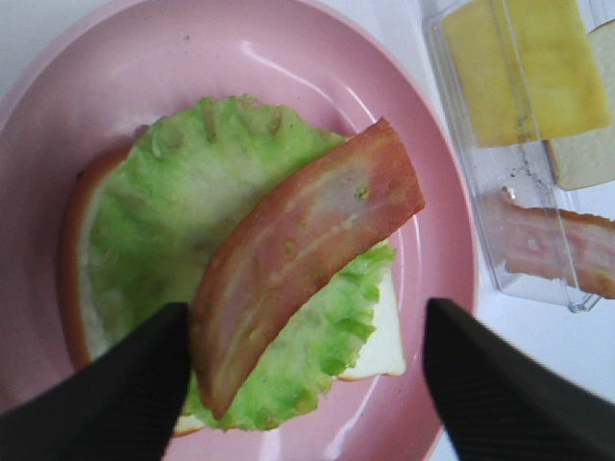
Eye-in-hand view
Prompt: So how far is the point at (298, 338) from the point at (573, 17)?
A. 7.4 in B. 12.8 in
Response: A.

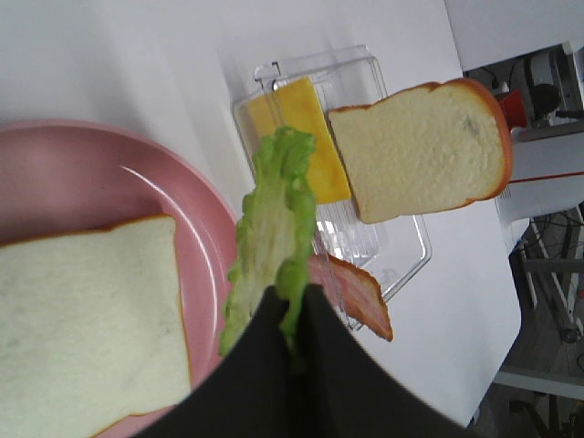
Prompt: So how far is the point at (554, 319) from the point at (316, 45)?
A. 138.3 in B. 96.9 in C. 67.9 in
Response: A.

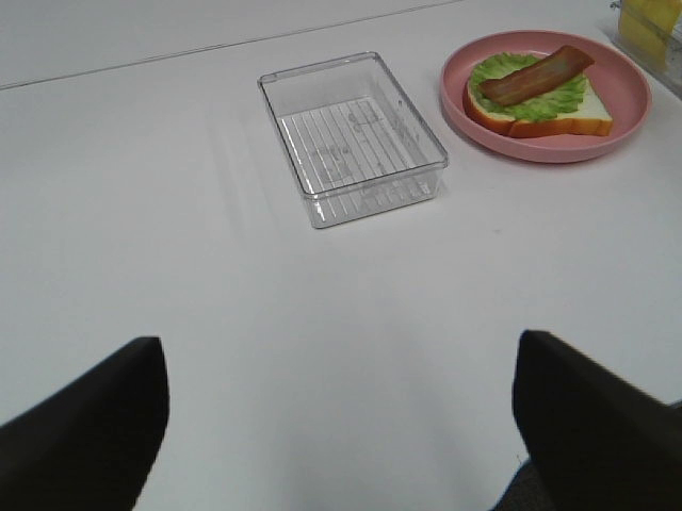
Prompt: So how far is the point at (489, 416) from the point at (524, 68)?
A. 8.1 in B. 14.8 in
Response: B.

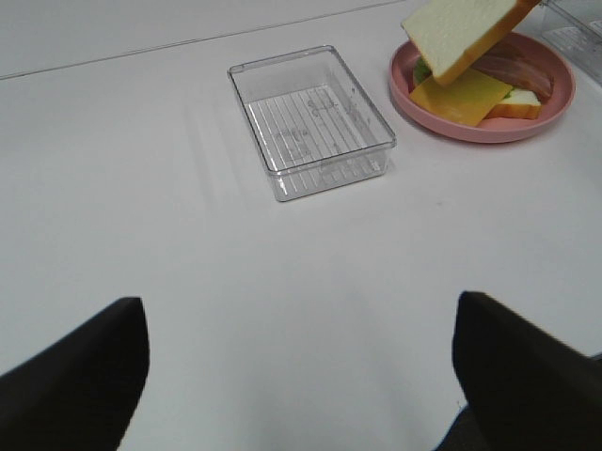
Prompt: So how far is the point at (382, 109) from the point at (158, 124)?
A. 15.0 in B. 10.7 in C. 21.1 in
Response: B.

